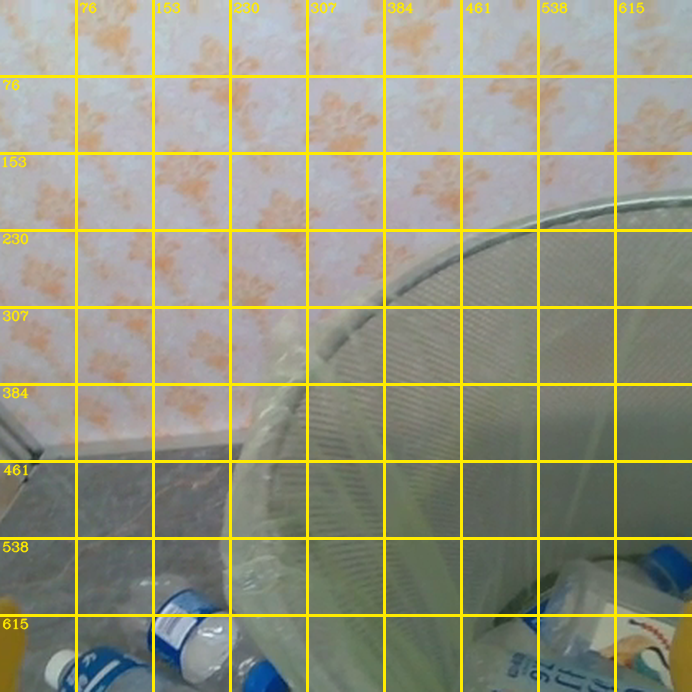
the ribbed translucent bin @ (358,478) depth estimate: 30 cm
